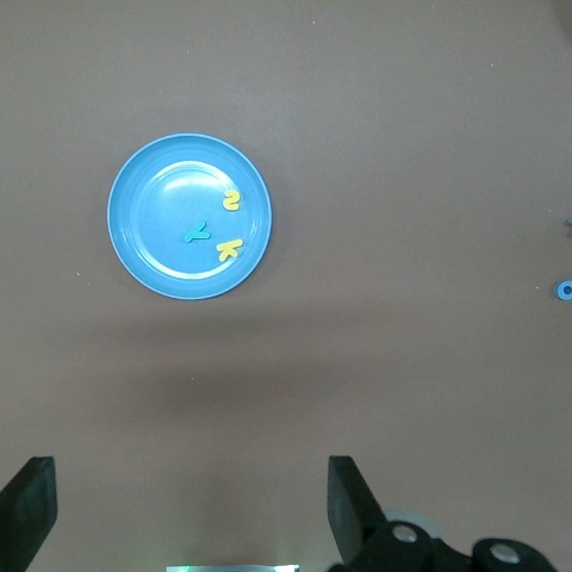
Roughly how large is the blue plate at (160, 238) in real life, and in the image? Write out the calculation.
Physical size ≈ 19.9 cm
Opposite edges: (106, 217), (272, 217)
Apparent size = 272 − 106 = 166 px
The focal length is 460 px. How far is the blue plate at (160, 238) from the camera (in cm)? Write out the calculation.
Depth = focal length × physical size ÷ apparent size = 460 × 19.9 ÷ 166 = 55.1 cm
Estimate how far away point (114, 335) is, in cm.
60.8
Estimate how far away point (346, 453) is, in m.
0.628
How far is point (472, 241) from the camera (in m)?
0.572
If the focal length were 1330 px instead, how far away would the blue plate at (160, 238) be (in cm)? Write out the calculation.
Depth = focal length × physical size ÷ apparent size = 1330 × 19.9 ÷ 166 = 159.4 cm
